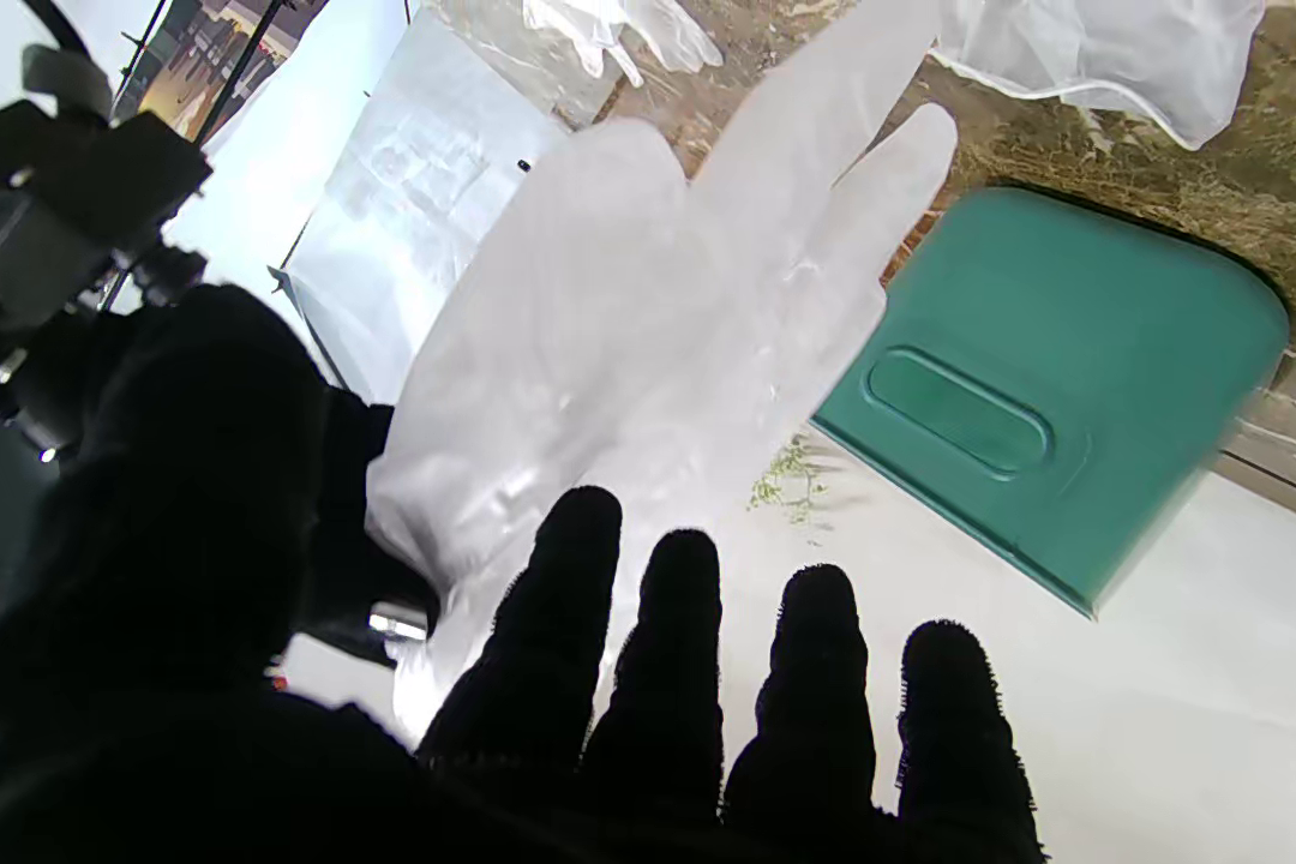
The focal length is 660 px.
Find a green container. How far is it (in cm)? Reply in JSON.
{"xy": [1063, 364], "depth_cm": 26.5}
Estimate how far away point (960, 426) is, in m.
0.276
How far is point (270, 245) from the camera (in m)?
2.545
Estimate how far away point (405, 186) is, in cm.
218.4
